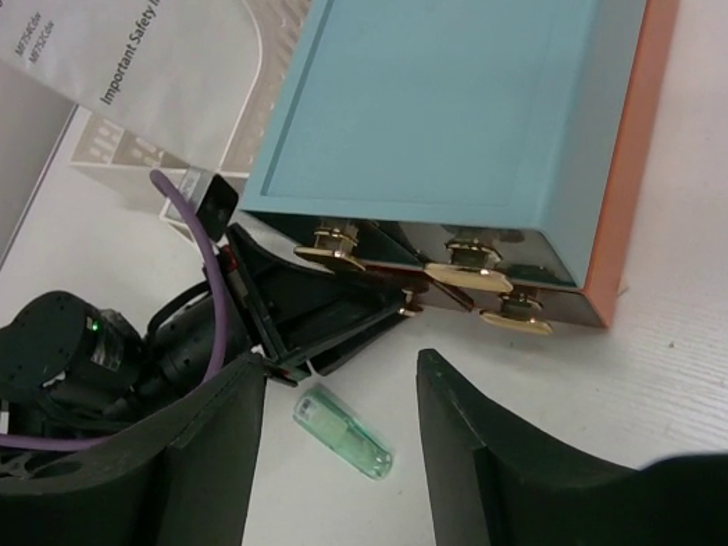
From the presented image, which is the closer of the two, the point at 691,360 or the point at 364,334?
the point at 691,360

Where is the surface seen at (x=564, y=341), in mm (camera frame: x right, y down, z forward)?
(118, 40, 321)

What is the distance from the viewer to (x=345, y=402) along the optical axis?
38.6 centimetres

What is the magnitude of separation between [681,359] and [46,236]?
73.6 cm

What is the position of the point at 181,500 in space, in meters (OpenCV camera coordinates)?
(-0.027, 0.034, 0.079)

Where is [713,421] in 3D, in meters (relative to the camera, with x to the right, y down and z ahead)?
(0.174, 0.074, 0.269)

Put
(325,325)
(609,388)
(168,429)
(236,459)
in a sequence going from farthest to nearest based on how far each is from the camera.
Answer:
(325,325) → (609,388) → (236,459) → (168,429)

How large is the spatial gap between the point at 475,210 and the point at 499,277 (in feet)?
0.11

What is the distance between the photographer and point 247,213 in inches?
11.35

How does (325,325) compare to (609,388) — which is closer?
(609,388)

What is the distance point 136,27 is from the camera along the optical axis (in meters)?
0.39

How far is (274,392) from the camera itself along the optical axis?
16.65 inches

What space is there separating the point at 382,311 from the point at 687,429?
0.17 m

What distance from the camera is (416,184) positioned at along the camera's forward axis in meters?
0.23

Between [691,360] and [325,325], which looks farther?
[325,325]

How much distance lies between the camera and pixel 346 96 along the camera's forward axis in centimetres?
27.3

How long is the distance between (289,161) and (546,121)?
0.13 meters

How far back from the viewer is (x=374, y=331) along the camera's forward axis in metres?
0.37

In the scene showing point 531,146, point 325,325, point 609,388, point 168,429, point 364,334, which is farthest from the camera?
point 364,334

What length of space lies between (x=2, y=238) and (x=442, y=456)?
964 mm

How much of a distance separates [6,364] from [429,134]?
0.851ft

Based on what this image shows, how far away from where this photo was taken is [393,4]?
0.906ft

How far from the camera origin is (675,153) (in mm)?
325
